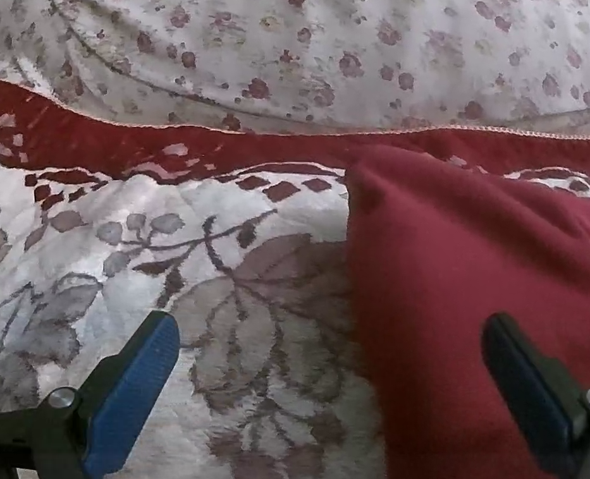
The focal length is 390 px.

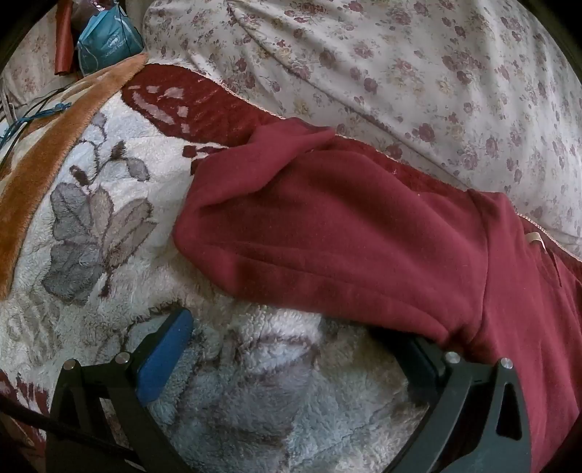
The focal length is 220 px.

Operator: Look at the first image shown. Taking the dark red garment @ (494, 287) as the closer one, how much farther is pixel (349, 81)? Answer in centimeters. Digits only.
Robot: 25.5
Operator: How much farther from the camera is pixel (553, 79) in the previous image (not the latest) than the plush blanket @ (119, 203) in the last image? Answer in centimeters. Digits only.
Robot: 21.8
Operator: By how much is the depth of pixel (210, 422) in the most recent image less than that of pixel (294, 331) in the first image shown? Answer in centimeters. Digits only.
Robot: 15.5
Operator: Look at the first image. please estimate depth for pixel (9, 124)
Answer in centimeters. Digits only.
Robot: 36.7
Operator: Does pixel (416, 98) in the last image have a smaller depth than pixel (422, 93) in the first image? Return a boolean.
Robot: true
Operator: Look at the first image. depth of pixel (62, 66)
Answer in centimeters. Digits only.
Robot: 43.9
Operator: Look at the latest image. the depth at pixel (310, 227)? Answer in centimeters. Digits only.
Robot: 11.8
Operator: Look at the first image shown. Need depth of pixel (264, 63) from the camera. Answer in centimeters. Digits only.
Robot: 41.8
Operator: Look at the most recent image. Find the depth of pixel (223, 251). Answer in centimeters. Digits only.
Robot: 10.6
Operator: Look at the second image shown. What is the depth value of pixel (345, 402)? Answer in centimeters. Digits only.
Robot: 7.6
